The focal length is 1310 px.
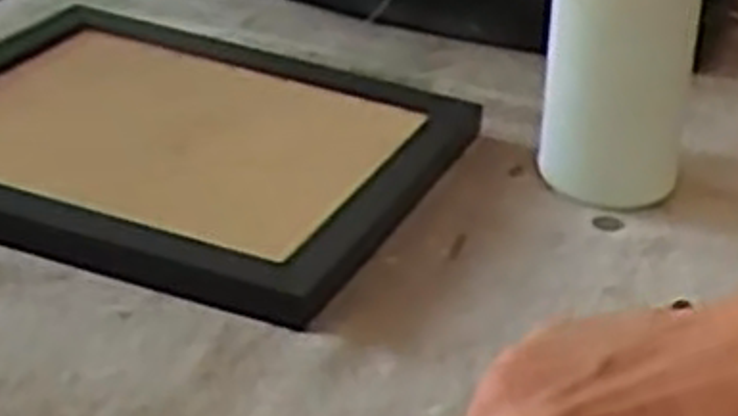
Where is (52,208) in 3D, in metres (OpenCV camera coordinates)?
(-0.129, 0.000, 0.559)

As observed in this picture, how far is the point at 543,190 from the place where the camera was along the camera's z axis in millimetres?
625

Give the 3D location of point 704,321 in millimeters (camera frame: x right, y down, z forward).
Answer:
(91, 31, 348)

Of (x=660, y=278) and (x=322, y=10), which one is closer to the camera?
(x=660, y=278)

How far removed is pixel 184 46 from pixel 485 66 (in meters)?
0.169

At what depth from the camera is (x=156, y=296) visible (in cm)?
53.6

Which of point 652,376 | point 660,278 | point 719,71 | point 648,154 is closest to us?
point 652,376

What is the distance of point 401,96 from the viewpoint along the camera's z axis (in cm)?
68.8

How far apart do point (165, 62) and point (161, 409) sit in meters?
0.270

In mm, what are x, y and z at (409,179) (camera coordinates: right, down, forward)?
(19, -13, 600)

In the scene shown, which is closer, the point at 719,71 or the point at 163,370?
the point at 163,370

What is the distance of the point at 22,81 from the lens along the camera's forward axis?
0.642m

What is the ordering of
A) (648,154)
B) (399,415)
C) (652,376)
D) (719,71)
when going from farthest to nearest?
1. (719,71)
2. (648,154)
3. (399,415)
4. (652,376)

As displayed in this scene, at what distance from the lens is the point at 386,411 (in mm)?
469

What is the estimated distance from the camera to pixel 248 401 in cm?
47.2

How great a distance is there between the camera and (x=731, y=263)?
573 mm

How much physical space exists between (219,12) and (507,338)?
352 millimetres

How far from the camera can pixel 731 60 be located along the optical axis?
2.531ft

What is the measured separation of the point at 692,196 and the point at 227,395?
269mm

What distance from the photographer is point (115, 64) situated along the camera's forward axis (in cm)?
67.8

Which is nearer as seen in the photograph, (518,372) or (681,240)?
(518,372)

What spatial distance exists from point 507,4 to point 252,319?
0.334 metres

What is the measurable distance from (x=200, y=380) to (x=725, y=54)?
0.426m
